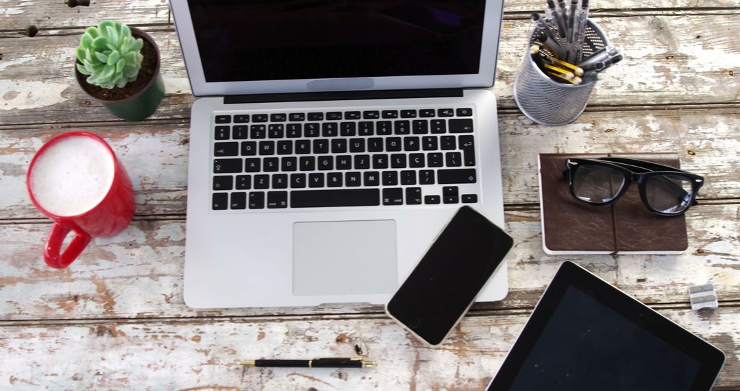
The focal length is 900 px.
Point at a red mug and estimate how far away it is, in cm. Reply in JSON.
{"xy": [76, 183], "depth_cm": 88.2}
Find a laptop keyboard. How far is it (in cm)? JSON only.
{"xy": [343, 158], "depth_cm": 94.5}
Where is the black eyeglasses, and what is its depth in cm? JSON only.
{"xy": [627, 170], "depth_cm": 91.8}
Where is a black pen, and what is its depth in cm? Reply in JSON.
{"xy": [313, 363], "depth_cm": 91.7}
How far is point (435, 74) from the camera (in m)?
0.946
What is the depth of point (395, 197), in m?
0.933
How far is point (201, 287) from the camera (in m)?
0.925
